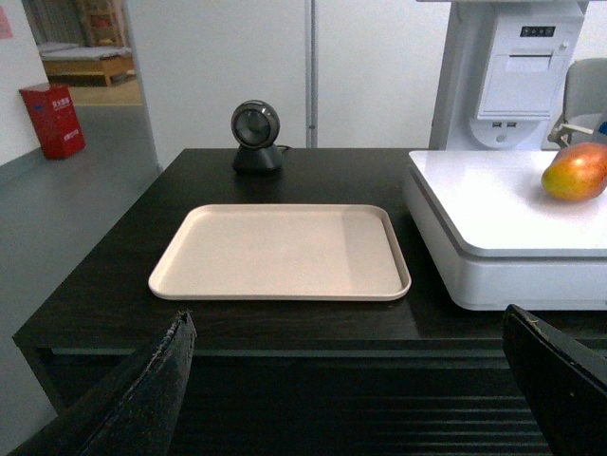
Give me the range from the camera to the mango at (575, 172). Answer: 407 mm
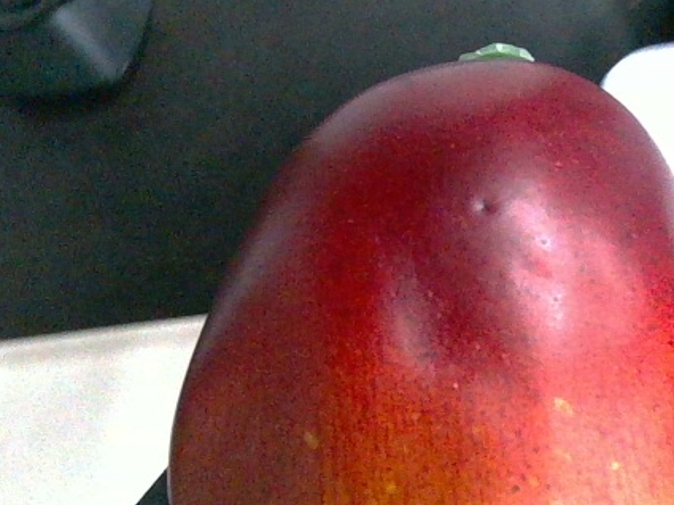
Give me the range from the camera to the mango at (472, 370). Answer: 60 mm
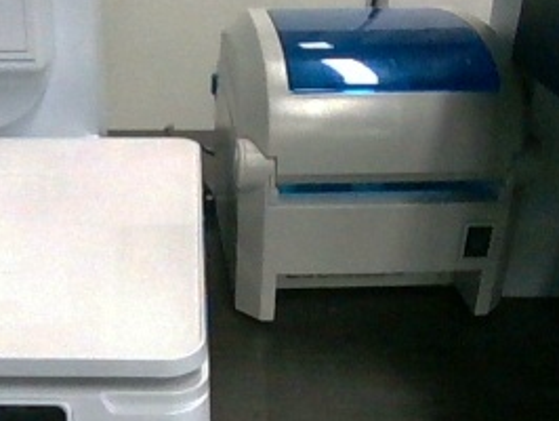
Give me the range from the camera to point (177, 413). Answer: 362 mm
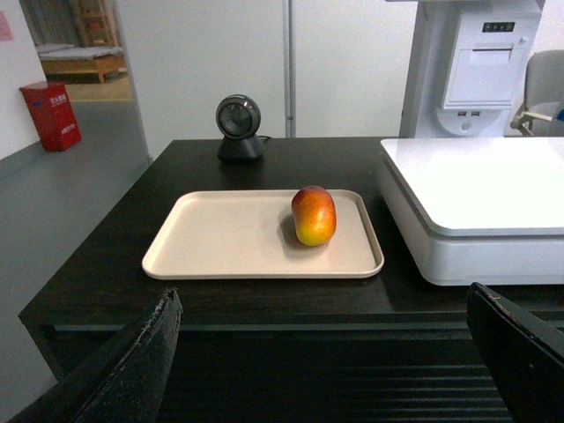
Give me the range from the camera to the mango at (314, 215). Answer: 461 mm
